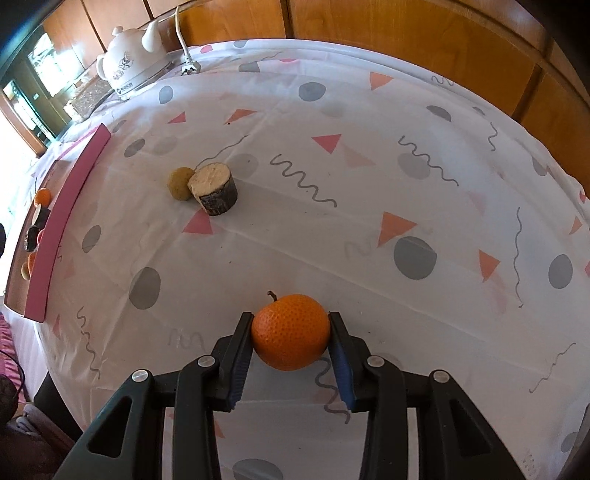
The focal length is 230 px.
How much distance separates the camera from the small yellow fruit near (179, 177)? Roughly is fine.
15 cm
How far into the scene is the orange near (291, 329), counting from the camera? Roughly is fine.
9 cm
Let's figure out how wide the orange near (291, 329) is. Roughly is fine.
4 cm
